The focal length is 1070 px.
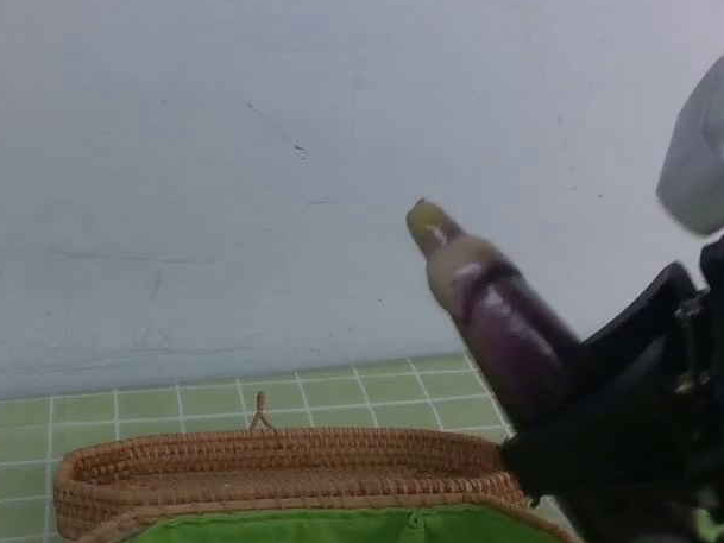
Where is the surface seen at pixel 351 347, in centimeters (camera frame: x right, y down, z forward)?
(-0.8, 6.1, 85.3)

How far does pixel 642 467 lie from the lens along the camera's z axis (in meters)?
0.37

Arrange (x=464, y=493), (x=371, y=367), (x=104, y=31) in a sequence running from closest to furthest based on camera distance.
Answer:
(x=464, y=493)
(x=104, y=31)
(x=371, y=367)

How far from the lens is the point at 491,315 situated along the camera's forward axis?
382 mm

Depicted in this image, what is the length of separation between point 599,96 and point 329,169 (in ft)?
0.68

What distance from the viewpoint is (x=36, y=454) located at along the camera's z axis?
72.6 centimetres

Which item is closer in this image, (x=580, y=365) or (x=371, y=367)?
(x=580, y=365)

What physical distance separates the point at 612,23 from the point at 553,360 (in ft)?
1.53

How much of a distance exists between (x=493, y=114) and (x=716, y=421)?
47.4 cm

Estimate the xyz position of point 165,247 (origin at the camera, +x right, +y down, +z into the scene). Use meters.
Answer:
(-0.141, -0.017, 0.767)

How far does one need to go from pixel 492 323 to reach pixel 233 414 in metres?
0.44

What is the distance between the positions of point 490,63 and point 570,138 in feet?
0.30

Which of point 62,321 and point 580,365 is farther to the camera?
point 62,321

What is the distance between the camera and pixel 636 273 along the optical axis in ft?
2.95

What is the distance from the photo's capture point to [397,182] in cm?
79.6

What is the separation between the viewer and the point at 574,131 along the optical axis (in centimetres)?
82.0

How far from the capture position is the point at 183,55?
27.76 inches

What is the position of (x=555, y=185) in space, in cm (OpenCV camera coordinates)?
(14.7, -6.4, 83.8)

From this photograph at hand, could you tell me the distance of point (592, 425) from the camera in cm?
37.1

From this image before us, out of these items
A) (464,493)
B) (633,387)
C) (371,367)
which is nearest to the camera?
(633,387)

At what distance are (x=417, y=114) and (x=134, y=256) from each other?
0.739 feet

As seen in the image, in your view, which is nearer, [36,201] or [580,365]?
[580,365]

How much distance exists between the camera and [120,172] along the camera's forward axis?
73.1 cm
